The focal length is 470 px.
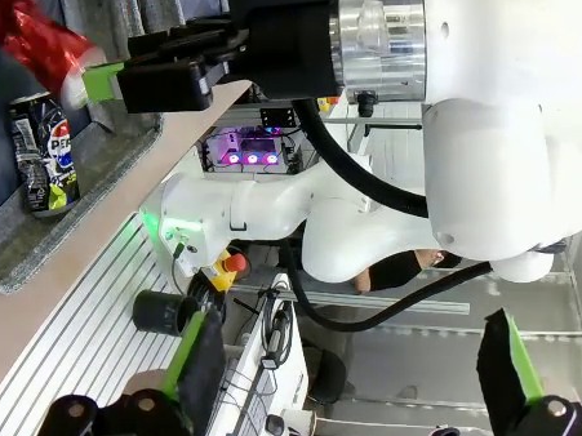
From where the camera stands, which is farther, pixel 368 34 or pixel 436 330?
pixel 436 330

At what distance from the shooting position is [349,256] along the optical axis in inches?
30.09

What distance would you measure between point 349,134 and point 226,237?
152.6 centimetres

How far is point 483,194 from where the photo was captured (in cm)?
28.9

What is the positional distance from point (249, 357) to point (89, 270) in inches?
20.58

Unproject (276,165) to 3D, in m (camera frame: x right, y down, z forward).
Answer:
(-0.080, -0.287, 2.578)

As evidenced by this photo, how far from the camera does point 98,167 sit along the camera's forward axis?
479mm

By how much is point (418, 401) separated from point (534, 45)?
10.933ft

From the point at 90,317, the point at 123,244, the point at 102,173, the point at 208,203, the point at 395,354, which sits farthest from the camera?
the point at 395,354

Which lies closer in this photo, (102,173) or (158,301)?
(102,173)

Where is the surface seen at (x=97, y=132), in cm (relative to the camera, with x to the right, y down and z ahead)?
(-22.2, -9.6, 49.9)

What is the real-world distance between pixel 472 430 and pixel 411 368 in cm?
73.3

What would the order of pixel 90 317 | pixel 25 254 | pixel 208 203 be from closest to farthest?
1. pixel 25 254
2. pixel 90 317
3. pixel 208 203

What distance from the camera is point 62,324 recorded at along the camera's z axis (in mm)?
649

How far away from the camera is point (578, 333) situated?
321.5 cm

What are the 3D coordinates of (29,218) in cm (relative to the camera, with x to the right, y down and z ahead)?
(-25.2, 0.2, 40.3)

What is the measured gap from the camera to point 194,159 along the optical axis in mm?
993

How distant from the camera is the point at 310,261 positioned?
767 millimetres

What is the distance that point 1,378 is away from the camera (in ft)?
1.242

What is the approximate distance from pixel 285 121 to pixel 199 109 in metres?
1.781

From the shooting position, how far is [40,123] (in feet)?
1.220

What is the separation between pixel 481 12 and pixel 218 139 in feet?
8.242

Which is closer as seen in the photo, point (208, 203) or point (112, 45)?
point (112, 45)
